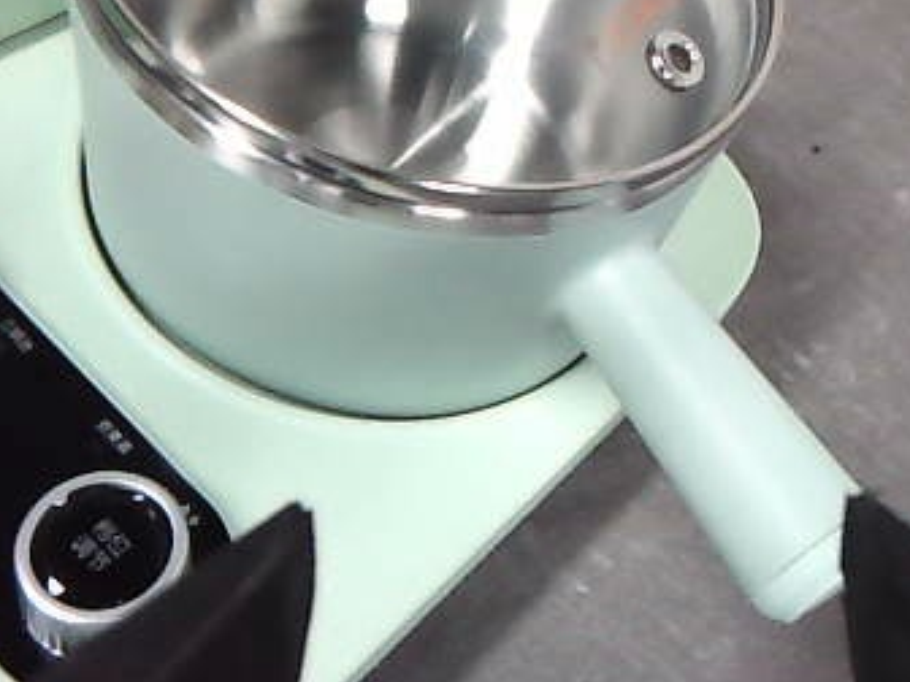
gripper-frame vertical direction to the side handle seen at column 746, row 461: down
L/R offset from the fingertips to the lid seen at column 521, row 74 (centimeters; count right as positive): -1.2
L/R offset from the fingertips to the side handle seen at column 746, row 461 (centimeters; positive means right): +3.3
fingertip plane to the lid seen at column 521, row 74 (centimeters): 15.1
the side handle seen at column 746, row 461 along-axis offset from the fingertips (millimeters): 107
